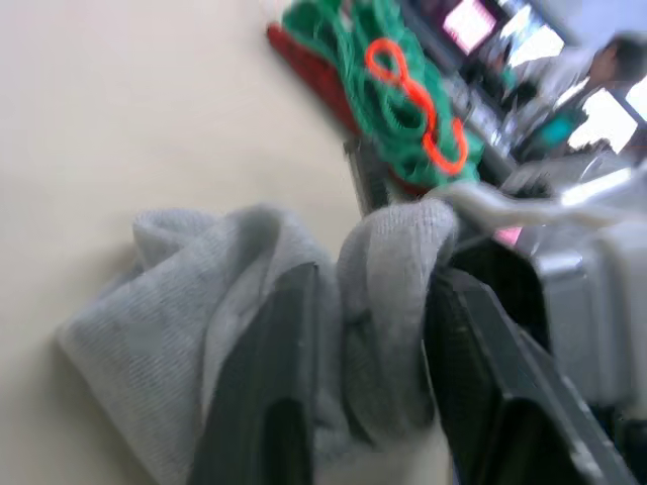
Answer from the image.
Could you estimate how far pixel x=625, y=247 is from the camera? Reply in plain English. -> The distance between the lens and pixel x=625, y=247 is 80 millimeters.
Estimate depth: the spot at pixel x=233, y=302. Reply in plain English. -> The spot at pixel x=233, y=302 appears at a camera distance of 95 millimeters.
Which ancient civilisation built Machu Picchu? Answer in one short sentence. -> Machu Picchu was built by the Inca.
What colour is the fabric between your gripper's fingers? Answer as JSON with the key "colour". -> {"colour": "grey"}
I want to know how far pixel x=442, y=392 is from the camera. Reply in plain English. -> Looking through the camera, pixel x=442, y=392 is about 75 millimeters away.
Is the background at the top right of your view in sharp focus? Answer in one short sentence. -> No, the background at the top right is blurry.
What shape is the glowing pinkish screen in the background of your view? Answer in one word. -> Rectangular
